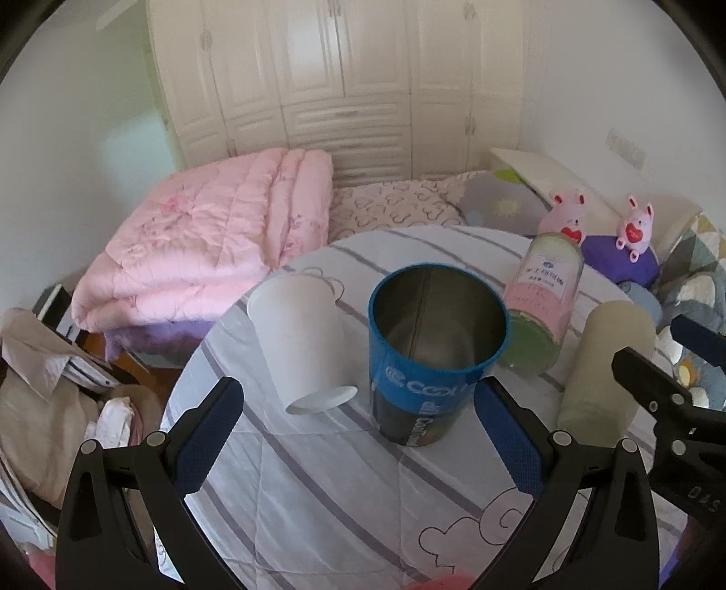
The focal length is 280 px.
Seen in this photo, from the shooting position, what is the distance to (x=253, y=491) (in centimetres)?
15.3

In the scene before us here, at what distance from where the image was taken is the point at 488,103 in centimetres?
133.0

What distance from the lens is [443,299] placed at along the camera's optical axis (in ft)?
0.480

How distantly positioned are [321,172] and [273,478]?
1148mm

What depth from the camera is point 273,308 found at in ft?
0.612

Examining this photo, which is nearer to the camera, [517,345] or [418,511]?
[418,511]

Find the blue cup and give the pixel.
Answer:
(431, 354)

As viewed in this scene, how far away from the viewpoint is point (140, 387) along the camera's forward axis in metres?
0.510

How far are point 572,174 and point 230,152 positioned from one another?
6.824ft

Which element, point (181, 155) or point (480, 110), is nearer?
point (480, 110)

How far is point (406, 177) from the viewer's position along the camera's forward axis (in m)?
1.754

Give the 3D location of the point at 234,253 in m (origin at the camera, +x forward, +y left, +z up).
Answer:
(0.660, 0.311, 0.114)

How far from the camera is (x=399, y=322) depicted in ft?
0.504

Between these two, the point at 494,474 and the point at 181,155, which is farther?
the point at 181,155

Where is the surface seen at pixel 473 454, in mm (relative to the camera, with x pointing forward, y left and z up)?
(162, -81, -109)

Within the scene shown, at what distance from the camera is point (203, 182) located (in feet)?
3.282

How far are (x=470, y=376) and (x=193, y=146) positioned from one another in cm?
208.5

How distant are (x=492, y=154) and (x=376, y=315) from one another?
5.166 feet
